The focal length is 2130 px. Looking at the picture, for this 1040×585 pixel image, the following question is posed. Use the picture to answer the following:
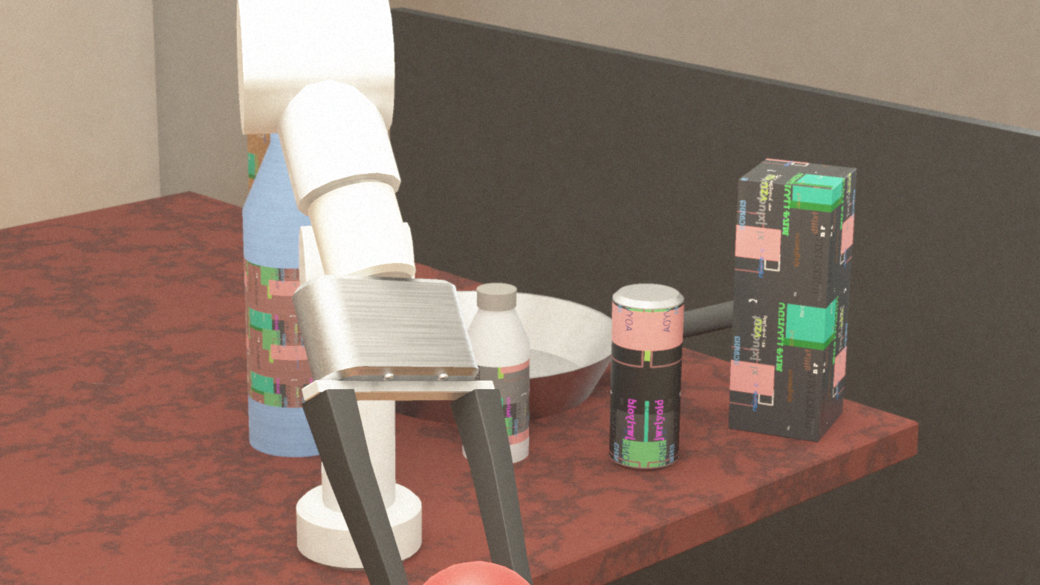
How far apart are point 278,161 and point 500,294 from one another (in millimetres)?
191

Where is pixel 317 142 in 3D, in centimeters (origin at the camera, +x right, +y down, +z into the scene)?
(-9.4, -6.9, 98.7)

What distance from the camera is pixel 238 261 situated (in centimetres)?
212.6

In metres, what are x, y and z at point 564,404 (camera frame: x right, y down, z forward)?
(0.036, 0.091, 1.716)

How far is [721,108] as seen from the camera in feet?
7.22

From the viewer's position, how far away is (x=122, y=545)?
146.4 centimetres

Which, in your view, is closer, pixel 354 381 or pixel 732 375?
pixel 354 381

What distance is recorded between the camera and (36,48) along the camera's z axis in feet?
17.33

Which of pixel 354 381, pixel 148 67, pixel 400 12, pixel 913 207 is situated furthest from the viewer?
pixel 148 67

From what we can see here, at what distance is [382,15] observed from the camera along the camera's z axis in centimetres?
100.4

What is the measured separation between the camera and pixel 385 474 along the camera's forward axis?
1.43 meters

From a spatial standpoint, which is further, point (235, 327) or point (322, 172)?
point (235, 327)

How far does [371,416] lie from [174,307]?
61.3 centimetres

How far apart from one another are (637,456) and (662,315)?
113 millimetres

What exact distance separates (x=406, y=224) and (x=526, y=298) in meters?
0.48

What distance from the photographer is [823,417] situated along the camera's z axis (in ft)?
5.47

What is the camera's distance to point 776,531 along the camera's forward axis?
226.5cm
